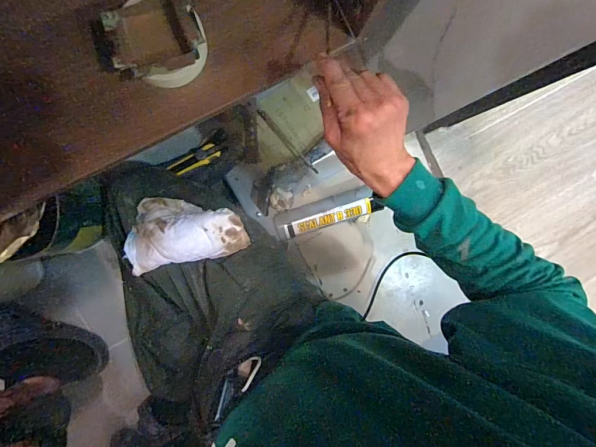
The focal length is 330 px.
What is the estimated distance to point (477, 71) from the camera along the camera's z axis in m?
0.392

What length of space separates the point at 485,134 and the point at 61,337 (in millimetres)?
869

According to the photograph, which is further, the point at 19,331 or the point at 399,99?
the point at 19,331

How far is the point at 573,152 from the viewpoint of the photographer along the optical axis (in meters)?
0.689

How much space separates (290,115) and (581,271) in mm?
696

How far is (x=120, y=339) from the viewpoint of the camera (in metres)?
0.629

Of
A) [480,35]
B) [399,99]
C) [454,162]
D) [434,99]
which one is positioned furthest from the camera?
[454,162]

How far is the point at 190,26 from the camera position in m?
0.342

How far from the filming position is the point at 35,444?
41.0cm

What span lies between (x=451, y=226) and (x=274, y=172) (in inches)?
14.44

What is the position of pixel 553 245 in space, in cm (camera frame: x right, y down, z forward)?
(53.1, 4.6, 69.5)

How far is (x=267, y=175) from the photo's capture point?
0.637 m

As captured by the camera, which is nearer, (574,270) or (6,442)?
(6,442)

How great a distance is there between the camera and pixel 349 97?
313 millimetres

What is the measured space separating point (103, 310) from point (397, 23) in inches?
26.81

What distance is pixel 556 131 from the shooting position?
0.686 meters

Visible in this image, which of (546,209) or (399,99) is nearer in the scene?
(399,99)

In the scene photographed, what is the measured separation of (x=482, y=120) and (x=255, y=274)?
1.802 feet

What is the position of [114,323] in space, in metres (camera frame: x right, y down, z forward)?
(-0.343, 0.187, 0.622)

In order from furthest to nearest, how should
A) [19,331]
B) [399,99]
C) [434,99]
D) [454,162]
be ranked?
[454,162] > [19,331] > [434,99] > [399,99]

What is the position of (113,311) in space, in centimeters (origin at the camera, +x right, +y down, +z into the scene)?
(-34.5, 16.4, 62.2)

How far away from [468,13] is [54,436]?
718 millimetres

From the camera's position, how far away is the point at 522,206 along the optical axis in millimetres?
685
